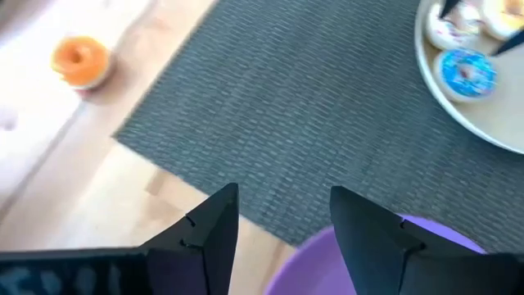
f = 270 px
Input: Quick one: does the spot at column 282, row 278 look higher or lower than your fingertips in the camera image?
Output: lower
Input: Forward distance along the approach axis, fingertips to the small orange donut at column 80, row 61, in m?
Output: 0.145 meters
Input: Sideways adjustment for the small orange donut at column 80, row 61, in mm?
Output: left: 171 millimeters
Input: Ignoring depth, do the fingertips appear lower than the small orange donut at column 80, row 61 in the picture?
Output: yes
